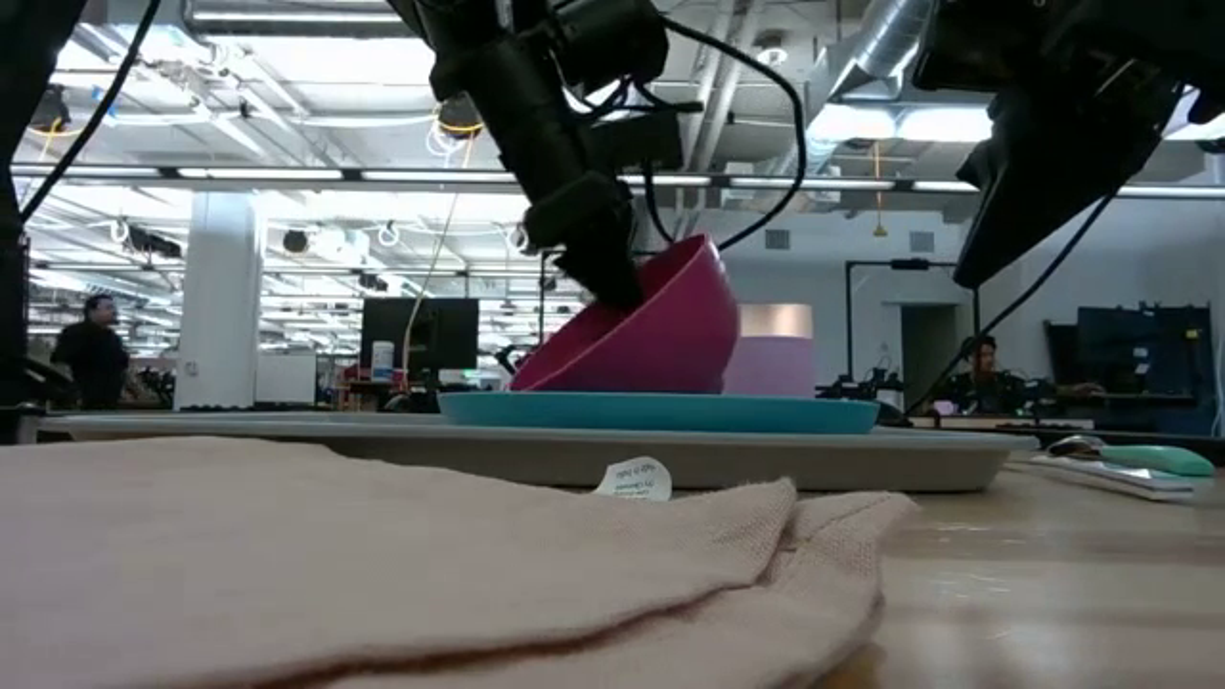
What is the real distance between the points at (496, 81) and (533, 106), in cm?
2.7
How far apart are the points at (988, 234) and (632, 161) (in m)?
0.204
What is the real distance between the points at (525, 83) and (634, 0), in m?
0.091
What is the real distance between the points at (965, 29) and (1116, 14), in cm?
8.4
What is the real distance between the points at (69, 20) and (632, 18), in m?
0.370
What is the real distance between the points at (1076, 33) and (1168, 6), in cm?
2.5
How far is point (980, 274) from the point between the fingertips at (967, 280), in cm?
0.7
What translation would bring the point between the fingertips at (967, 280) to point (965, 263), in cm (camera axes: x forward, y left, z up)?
-0.4, 0.3, 0.8
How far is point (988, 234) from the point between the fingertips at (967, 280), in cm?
2.4
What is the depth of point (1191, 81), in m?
0.237
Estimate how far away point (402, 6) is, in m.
0.416
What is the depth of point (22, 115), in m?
0.401
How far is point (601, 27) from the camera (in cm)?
39.9
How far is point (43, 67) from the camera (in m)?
0.403
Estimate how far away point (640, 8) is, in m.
0.404
